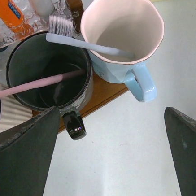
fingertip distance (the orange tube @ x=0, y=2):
7.7in
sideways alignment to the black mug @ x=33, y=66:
Left 4.0in
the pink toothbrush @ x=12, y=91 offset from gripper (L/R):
Left 3.9in
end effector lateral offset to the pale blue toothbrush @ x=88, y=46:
Left 0.8in
